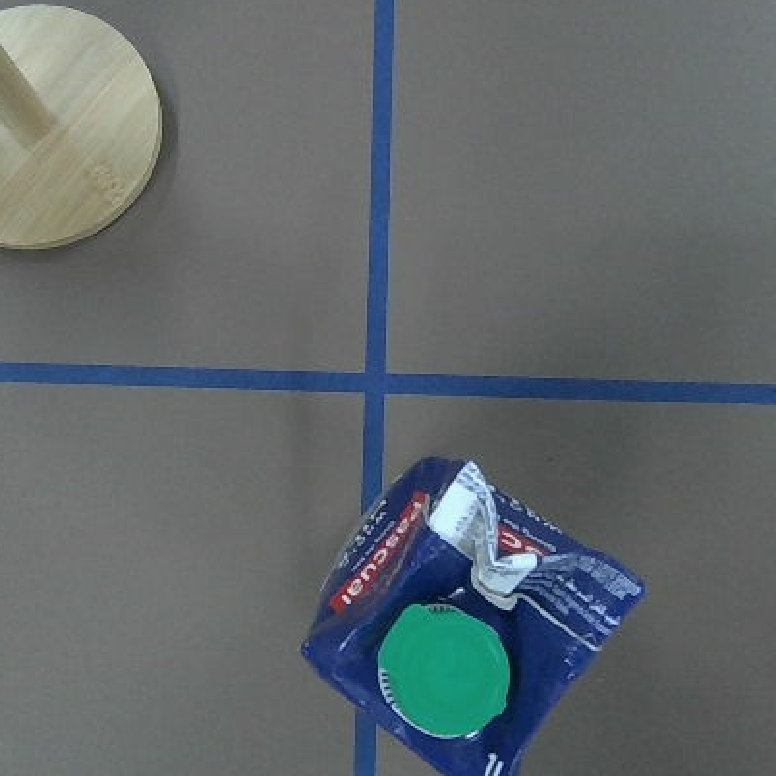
**Would the green cap @ column 443, row 659 go between two walls 6 cm apart? Write 1 for yes and 0 for no.**
1

**Checking: how far is the green cap @ column 443, row 659 from my camera right now (centimeters)? Reply in plain English.**
The depth of the green cap @ column 443, row 659 is 23 cm.

